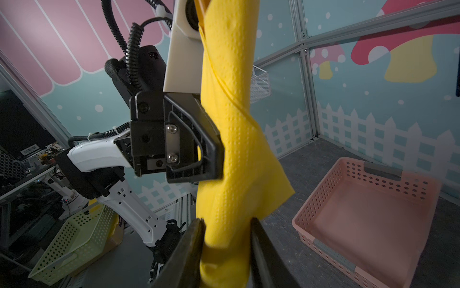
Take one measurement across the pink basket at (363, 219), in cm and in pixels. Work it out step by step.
Physical span ~ 29.2 cm
Opposite edges: (347, 275), (377, 165)
Span in the image = sqrt((377 - 347)**2 + (275 - 165)**2) = 114 px
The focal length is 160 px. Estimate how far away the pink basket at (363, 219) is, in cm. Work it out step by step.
Depth = focal length * physical span / span in the image = 160 * 29.2 / 114 = 41.0 cm
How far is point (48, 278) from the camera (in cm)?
57.8
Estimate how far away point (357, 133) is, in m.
0.634
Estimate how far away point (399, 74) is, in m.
0.436
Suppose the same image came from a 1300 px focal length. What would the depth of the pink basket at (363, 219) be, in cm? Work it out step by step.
Depth = focal length * physical span / span in the image = 1300 * 29.2 / 114 = 333.0 cm
